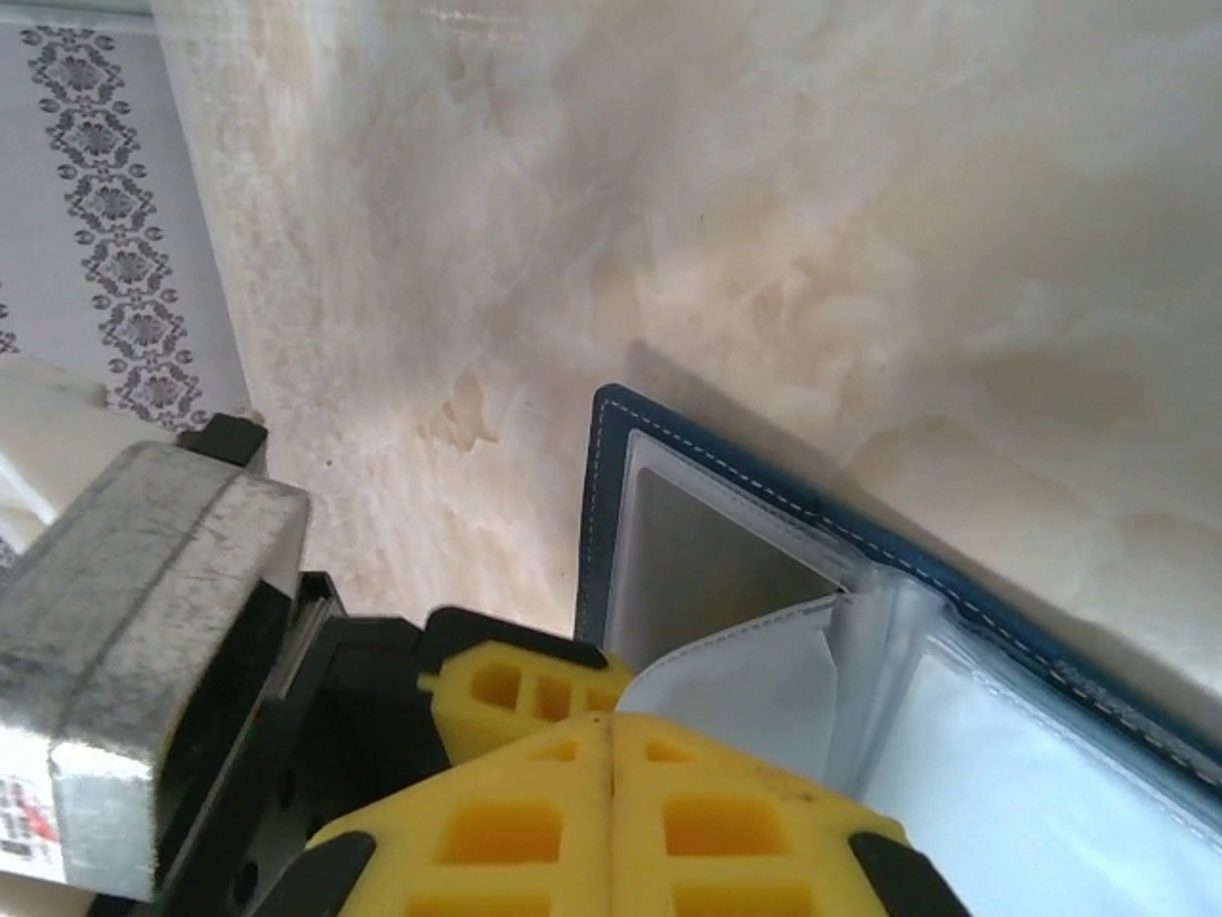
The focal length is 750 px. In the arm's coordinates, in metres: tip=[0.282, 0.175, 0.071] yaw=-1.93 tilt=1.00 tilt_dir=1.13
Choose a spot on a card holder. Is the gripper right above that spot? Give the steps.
Card holder: at (791, 631)
Where the gripper would land: (905, 613)
Gap right in the image ≈ -0.014 m
Gap up in the image ≈ -0.007 m
Image right, in the arm's axes = (cos(yaw), sin(yaw)) = (cos(-1.93), sin(-1.93)) = (-0.352, -0.936)
Image up, in the arm's axes = (-sin(yaw), cos(yaw)) = (0.936, -0.352)
Move = gap right · image right + gap up · image up = -0.014 · (-0.352, -0.936) + (-0.007) · (0.936, -0.352) = (-0.002, 0.016) m
New position = tip + move = (0.282, 0.175) + (-0.002, 0.016) = (0.280, 0.191) m
Distance to move = √((-0.002)² + 0.016²) = 0.016 m
Lined up (within 0.02 m)? 0.016 < 0.02, so yes
